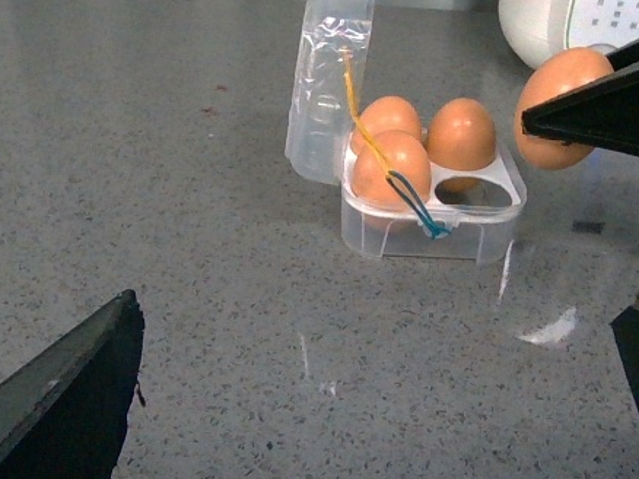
[INFO] TCP to the egg seen at (572, 67) along tool axis: 18 centimetres
[INFO] left or right the egg seen at (572, 67): right
